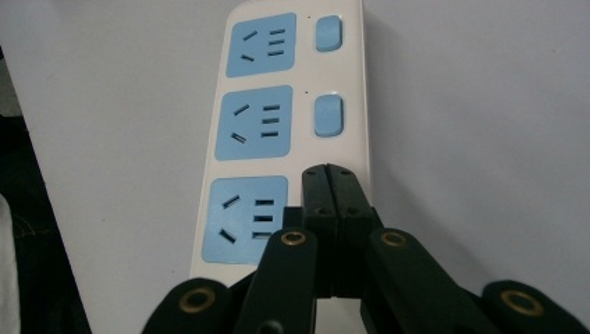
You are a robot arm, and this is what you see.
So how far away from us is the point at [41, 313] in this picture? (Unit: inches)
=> 10.8 in.
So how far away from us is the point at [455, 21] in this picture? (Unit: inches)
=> 6.0 in.
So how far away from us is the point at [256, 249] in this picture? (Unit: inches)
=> 4.4 in.
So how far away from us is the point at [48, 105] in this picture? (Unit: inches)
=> 8.9 in.
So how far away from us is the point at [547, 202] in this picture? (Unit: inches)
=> 4.6 in.
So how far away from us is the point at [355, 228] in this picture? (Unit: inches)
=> 2.8 in.
